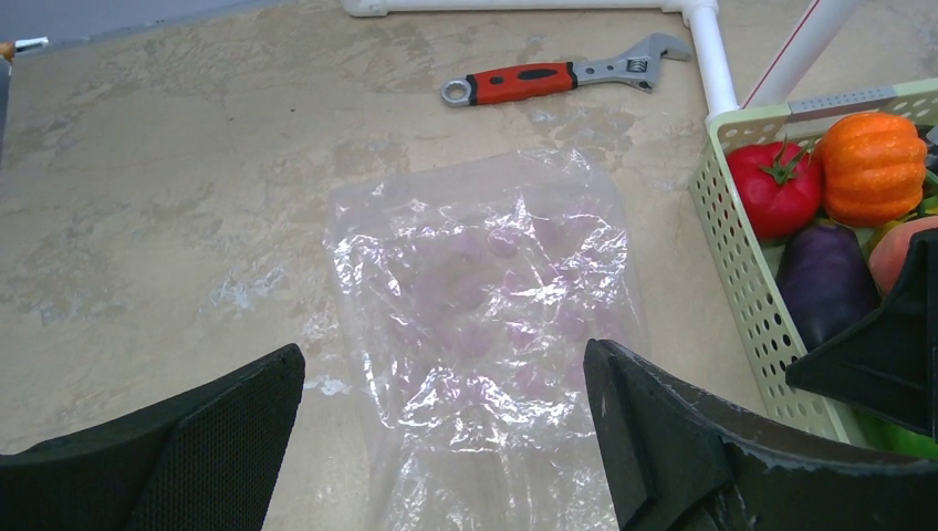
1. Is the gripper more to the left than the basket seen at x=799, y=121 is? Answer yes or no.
yes
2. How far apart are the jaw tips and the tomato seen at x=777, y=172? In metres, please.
0.334
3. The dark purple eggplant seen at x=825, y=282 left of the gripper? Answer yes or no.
no
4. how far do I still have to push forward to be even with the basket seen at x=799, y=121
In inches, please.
9.7
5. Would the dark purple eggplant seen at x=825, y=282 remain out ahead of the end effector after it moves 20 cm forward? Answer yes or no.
no
